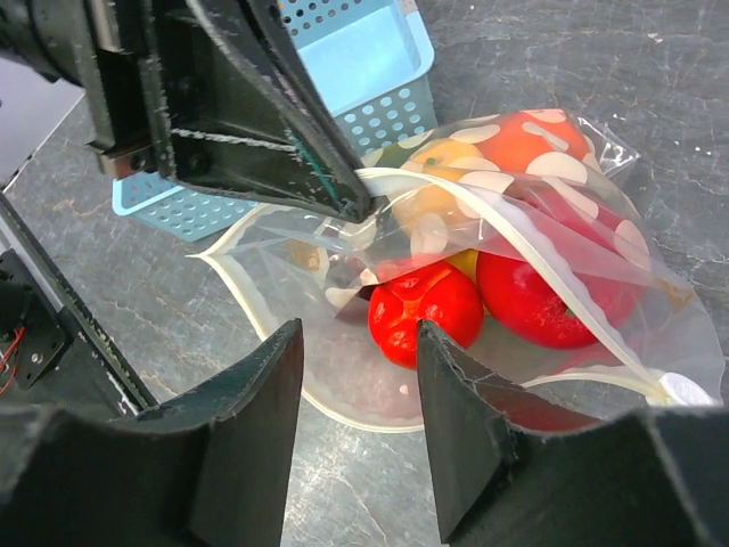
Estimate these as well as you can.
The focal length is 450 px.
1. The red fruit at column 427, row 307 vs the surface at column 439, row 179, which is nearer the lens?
It's the surface at column 439, row 179.
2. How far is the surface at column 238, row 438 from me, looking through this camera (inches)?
That's 2.9 in.
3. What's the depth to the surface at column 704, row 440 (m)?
That's 0.033 m.
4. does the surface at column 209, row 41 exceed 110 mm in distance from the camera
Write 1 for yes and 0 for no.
1
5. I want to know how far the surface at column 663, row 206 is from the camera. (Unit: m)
Maybe 0.303 m.
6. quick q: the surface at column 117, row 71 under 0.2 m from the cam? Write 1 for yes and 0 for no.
1
